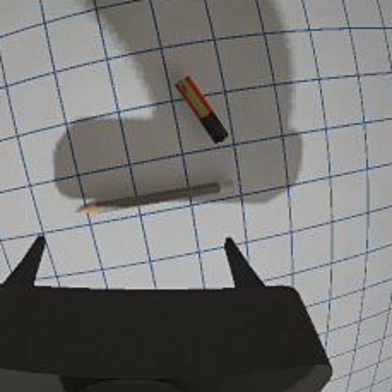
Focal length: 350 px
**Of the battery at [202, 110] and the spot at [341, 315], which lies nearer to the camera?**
the battery at [202, 110]

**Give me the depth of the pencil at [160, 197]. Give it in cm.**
~21.5 centimeters

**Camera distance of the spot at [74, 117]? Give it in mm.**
~201 millimeters

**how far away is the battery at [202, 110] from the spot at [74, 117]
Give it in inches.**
~3.1 inches

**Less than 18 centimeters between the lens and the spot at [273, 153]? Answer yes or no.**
no

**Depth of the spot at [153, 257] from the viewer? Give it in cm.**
~23.2 centimeters

